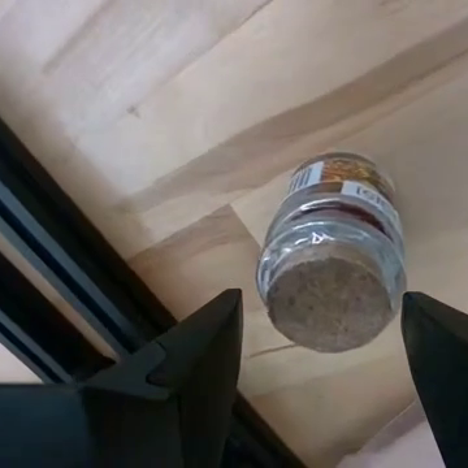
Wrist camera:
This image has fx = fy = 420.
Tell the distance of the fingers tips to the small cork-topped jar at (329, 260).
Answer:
17 mm.
